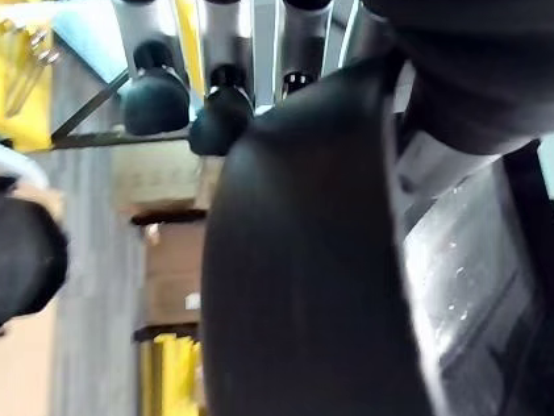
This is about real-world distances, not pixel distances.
Question: Now find how far pixel [320, 228] is from pixel [503, 73]. No need to be exact.
Answer: I get 36 millimeters.

Question: Looking at this photo, what's the depth of pixel [503, 73]? No need to be exact.
Answer: 62 millimeters from the camera.

Question: From the camera, how far is pixel [287, 127]? No need to be exact.
Answer: 81 millimeters or so.

Question: Compute the depth of pixel [320, 228] in camera coordinates. No need to be exact.
Answer: Estimated at 69 millimeters.

Question: Where along the depth axis is pixel [19, 57], counting from the camera? No need to be exact.
Answer: It's about 933 millimeters away.

Question: how far away is pixel [303, 332] from the camera in this shot
No need to be exact.
Answer: It's roughly 69 millimeters from the lens.

